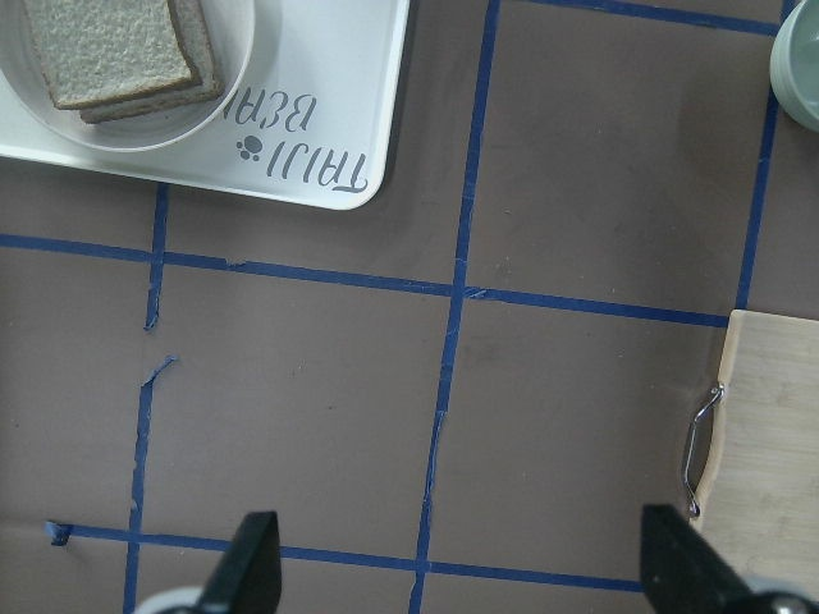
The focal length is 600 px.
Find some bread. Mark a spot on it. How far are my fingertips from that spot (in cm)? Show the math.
Where the fingertips would meet: at (455, 521), depth ~ 16.0 cm
Bread: at (101, 45), depth ~ 41.9 cm
Forward = object depth - fingertip depth = 41.9 - 16.0 = 25.9 cm
Right of the fingertips ~ -23.1 cm
Down from the fingertips ~ -24.3 cm
Distance = sqrt(forward**2 + right**2 + down**2) = sqrt(25.9**2 + (-23.1)**2 + (-24.3)**2) = 42.4 cm
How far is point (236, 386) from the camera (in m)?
0.486
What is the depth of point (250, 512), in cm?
49.8
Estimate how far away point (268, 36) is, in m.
0.463
